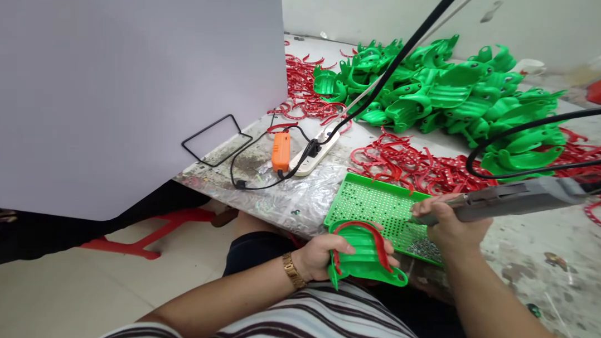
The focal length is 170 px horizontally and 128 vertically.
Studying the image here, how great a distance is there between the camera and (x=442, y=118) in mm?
487

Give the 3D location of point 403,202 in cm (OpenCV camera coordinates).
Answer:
(21.1, 9.1, 35.9)

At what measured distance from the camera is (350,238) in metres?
0.264

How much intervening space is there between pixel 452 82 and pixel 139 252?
4.819ft

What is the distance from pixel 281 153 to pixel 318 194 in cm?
14.6

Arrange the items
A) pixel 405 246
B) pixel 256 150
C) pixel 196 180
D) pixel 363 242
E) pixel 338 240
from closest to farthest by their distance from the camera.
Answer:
pixel 338 240, pixel 363 242, pixel 405 246, pixel 196 180, pixel 256 150

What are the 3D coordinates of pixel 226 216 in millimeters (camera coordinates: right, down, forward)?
(-431, 365, 1020)

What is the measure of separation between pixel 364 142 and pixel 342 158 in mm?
102

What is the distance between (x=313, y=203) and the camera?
36.4cm

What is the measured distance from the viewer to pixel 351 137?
1.600ft

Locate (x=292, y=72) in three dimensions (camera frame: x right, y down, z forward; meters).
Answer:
(-0.027, -0.465, 0.625)

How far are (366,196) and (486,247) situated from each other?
23.8cm

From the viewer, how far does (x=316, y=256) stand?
22.6 centimetres

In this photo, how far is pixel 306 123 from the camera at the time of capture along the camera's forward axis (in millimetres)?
518

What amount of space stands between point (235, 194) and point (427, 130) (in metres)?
0.554

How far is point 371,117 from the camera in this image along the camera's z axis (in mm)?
494

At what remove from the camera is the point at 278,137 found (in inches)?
16.53

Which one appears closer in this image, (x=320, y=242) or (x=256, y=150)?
(x=320, y=242)

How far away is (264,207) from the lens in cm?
36.2

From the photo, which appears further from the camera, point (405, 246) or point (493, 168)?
point (493, 168)

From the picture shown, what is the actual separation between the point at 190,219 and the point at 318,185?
0.967 meters

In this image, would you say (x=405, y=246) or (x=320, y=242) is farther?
(x=405, y=246)

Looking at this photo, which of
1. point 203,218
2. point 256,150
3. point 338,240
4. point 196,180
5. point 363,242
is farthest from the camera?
point 203,218
